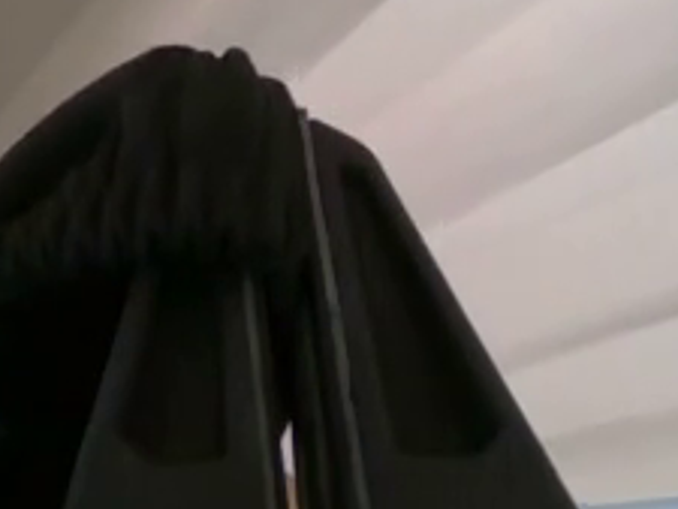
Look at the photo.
3D distance between the spot at <507, 85> and the spot at <552, 275>: 22.8 centimeters
the spot at <637, 314> to the spot at <411, 161> straight line: 24.6 centimeters
the spot at <565, 314>-to-spot at <607, 435> depth gap: 16.2 centimeters
lens-to-spot at <552, 275> distance: 85.2 centimeters
range to the spot at <495, 161>: 74.7 centimeters
